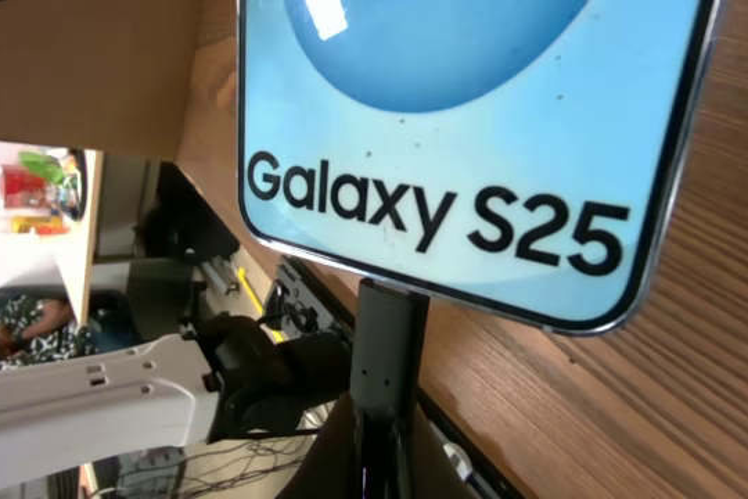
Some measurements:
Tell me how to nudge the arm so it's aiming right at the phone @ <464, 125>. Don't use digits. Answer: Eleven millimetres to the right and sixty-one millimetres up
